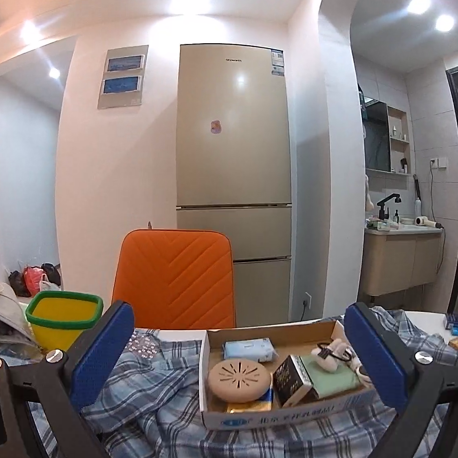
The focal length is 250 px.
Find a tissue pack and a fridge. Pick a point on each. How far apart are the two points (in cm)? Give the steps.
Tissue pack: at (249, 349), depth ≈ 36.2 cm
Fridge: at (234, 187), depth ≈ 107.5 cm
Offset across the image ≈ 37.4 cm
Depth offset = 107.5 - 36.2 = 71.3 cm
Straight-line distance = √(offset across the image² + depth offset²) = √(37.4² + 71.3²) = 80.5 cm
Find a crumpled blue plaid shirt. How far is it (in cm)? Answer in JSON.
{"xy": [157, 419], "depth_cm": 22.4}
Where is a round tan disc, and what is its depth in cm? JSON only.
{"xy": [241, 378], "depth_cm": 28.0}
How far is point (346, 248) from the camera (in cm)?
128.6
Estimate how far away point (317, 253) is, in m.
1.409
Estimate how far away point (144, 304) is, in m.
0.672
